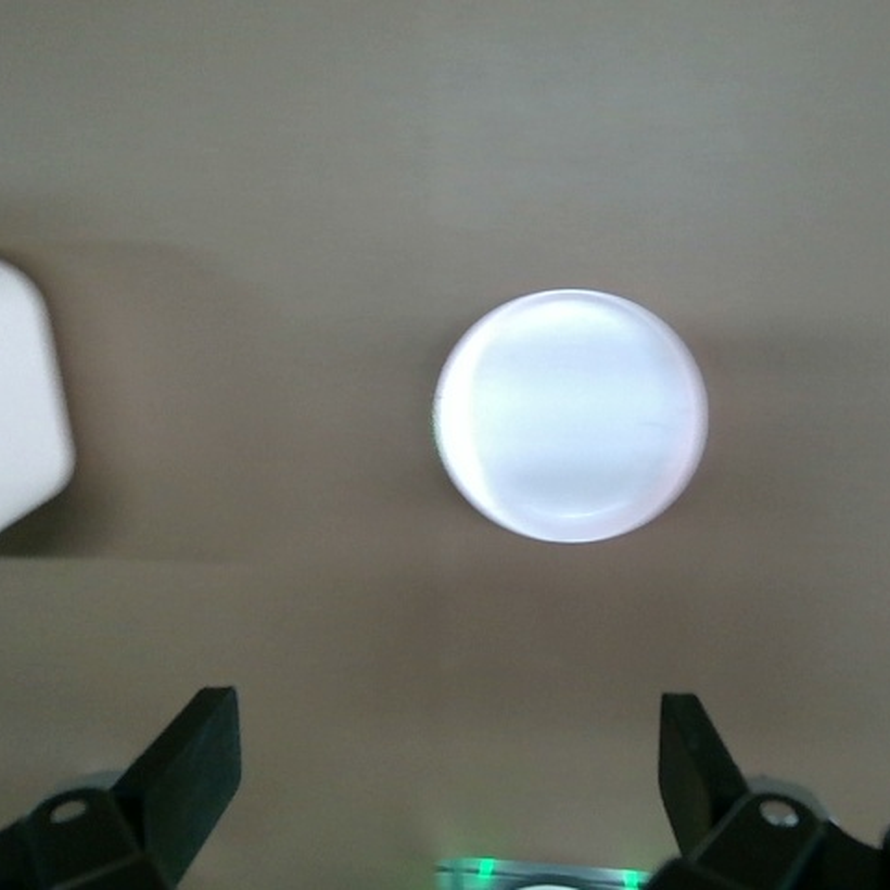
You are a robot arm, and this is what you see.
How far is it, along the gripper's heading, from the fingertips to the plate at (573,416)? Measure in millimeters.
364 millimeters.
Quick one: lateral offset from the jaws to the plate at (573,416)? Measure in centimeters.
6.4 centimeters right.
